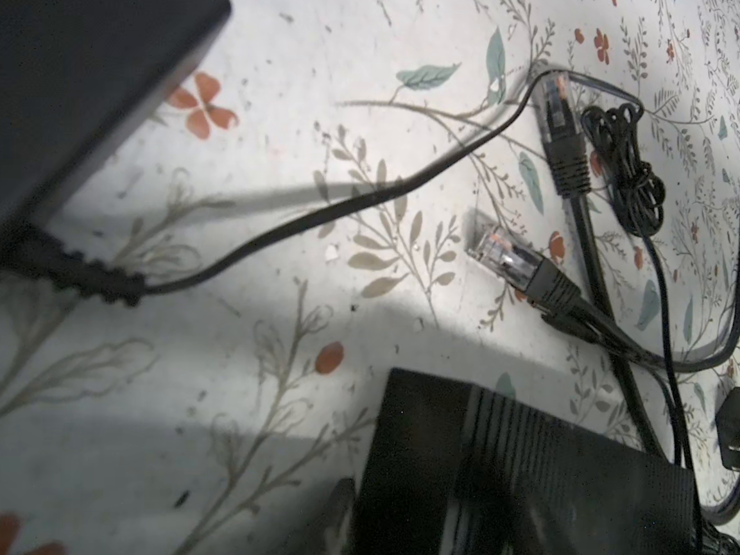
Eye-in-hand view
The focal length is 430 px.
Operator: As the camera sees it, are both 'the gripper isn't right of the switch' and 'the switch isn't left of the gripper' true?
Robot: yes
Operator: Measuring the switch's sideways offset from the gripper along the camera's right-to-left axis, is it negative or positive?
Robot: negative
